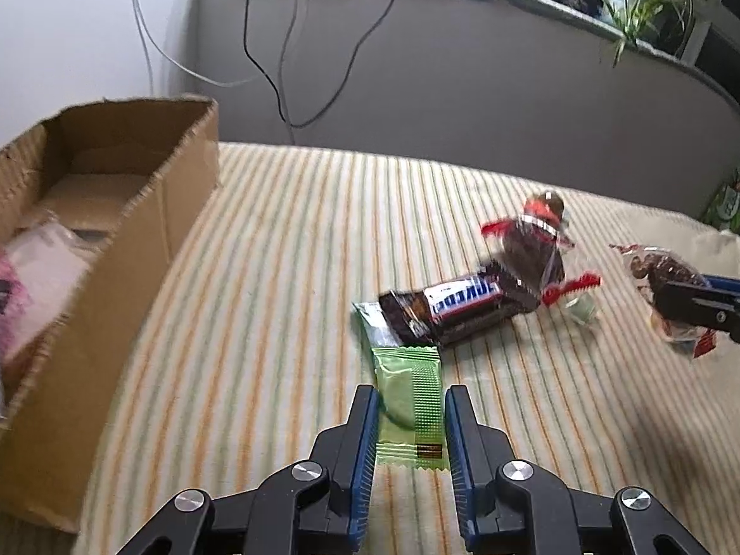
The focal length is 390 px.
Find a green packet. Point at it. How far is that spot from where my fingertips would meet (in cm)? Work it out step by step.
Where the fingertips would meet: at (411, 397), depth ≈ 13.1 cm
Green packet: at (410, 431), depth ≈ 11.8 cm
Forward = object depth - fingertip depth = 11.8 - 13.1 = -1.3 cm
Right of the fingertips ≈ 0.0 cm
Down from the fingertips ≈ 0.8 cm
Distance = √(forward² + right² + down²) = √((-1.3)² + 0.0² + 0.8²) = 1.5 cm
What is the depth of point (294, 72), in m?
0.530
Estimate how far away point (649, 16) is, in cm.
42.4
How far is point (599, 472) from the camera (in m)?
0.157
